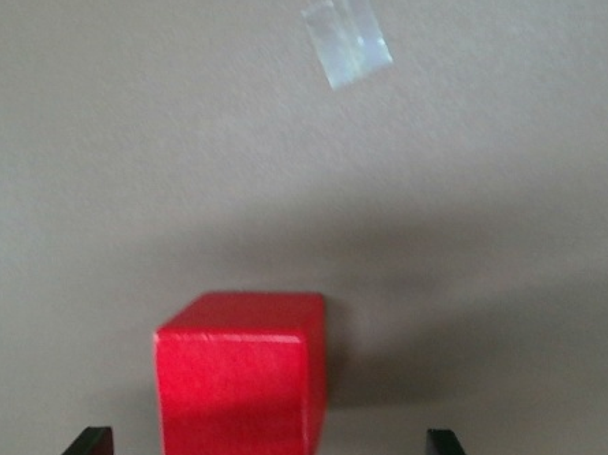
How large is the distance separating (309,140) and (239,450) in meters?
0.107

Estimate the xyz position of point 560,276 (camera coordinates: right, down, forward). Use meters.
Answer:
(0.093, 0.018, 0.190)

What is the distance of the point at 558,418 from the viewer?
0.198 m

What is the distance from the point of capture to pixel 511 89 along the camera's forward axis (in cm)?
18.2

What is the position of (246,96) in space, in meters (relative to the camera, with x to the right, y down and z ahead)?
(-0.021, -0.048, 0.194)

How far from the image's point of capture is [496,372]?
19.8cm

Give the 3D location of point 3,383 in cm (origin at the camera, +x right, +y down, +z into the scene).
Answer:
(-13.0, 6.8, 22.6)

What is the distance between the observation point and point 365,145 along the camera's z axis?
191 mm

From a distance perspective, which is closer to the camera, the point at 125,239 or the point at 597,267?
the point at 597,267

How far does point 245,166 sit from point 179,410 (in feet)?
0.292

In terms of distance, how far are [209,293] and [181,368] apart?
0.053 metres

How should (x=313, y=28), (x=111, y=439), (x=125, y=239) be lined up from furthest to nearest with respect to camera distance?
1. (x=125, y=239)
2. (x=313, y=28)
3. (x=111, y=439)

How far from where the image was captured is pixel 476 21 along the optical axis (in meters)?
0.180

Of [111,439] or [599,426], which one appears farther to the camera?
[599,426]

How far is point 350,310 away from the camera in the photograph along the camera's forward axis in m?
0.202

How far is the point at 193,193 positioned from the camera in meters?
0.202

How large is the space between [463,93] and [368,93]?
3.3cm

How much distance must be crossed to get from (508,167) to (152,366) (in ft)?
0.520

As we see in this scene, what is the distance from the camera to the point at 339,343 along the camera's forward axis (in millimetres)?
204

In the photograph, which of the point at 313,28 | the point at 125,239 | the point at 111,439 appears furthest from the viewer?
the point at 125,239

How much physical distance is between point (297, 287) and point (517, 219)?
3.31 inches

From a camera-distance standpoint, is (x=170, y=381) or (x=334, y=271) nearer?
(x=170, y=381)

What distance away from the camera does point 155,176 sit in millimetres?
203
